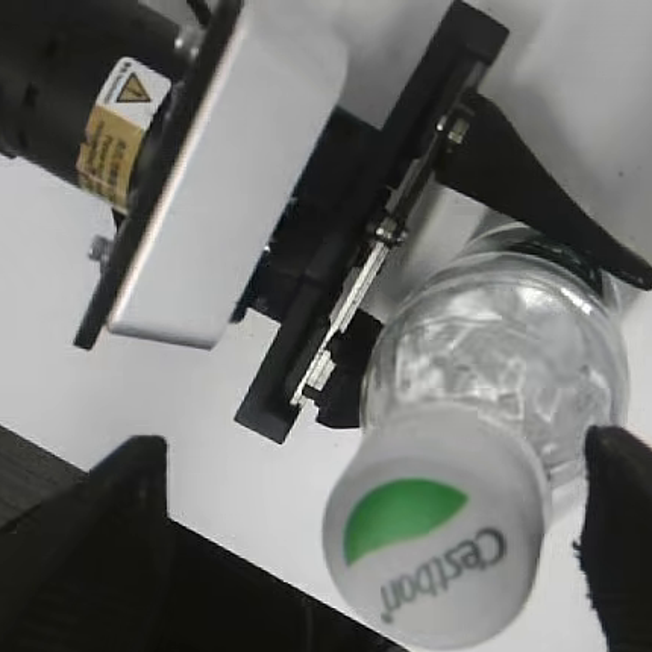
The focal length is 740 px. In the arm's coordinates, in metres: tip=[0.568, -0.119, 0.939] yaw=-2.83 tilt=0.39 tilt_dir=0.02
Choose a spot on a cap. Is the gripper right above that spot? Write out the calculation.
Cap: pixel (426, 548)
Spot straight below the gripper: (377, 492)
Error right in the image ≈ 0.013 m
Error up in the image ≈ 0.004 m
Image right, in the arm's axes = (cos(yaw), sin(yaw)) = (cos(-2.83), sin(-2.83)) = (-0.952, -0.307)
Image up, in the arm's axes = (-sin(yaw), cos(yaw)) = (0.307, -0.952)
Move = error right × image right + error up × image up = 0.013 × (-0.952, -0.307) + 0.004 × (0.307, -0.952) = (-0.011, -0.008) m
New position = tip + move = (0.568, -0.119) + (-0.011, -0.008) = (0.557, -0.127) m
Length of the move = √((-0.011)² + (-0.008)²) = 0.014 m
Lined up (within 0.02 m)? 0.014 < 0.02, so yes
